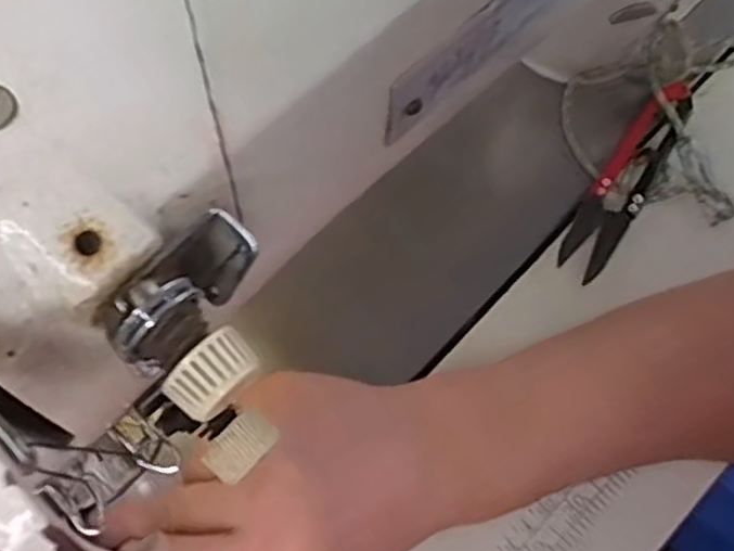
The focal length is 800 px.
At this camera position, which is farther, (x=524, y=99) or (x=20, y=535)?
(x=524, y=99)

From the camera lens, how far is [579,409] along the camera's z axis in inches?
12.06

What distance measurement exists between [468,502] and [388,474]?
0.032 metres

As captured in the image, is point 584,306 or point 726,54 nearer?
point 584,306

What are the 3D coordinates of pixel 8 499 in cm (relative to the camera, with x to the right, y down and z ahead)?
(-4.2, 2.6, 8.9)

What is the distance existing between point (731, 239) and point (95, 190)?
1.106ft

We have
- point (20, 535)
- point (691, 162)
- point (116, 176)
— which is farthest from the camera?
point (691, 162)

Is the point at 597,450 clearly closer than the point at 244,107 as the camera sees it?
No

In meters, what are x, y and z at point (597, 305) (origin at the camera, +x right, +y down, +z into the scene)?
(0.099, 0.013, 0.366)

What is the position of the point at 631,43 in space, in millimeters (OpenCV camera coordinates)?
(121, -107, 391)

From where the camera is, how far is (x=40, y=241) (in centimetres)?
11.9

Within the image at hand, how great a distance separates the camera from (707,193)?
39.0 centimetres

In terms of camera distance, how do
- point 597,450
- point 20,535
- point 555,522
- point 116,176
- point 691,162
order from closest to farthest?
1. point 20,535
2. point 116,176
3. point 597,450
4. point 555,522
5. point 691,162

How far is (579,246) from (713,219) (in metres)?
0.066

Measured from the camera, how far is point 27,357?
0.411 feet

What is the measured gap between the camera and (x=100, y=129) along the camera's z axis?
4.88 inches

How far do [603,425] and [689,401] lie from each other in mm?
33

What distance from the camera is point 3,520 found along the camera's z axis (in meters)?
0.088

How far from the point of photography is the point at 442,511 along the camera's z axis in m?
0.288

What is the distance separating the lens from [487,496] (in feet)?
0.967

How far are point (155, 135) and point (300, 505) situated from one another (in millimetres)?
163

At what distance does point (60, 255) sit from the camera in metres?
0.119

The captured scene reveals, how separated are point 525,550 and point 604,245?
138 millimetres
